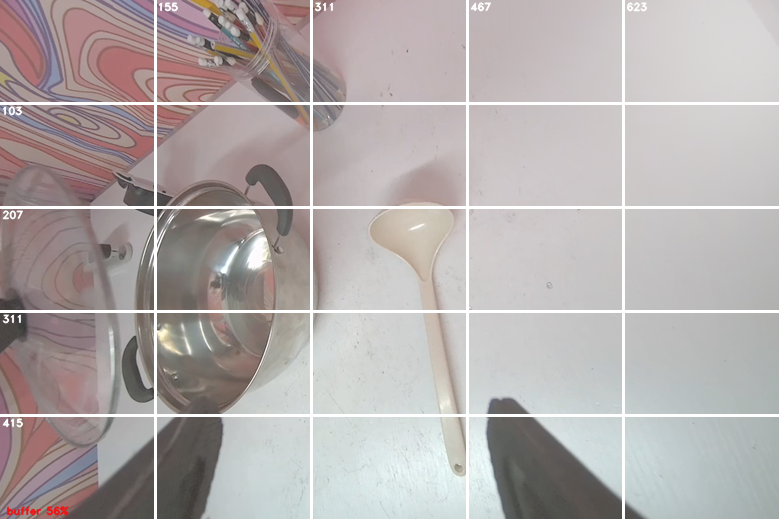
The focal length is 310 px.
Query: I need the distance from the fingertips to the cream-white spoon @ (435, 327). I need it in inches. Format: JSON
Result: {"value_in": 10.7}
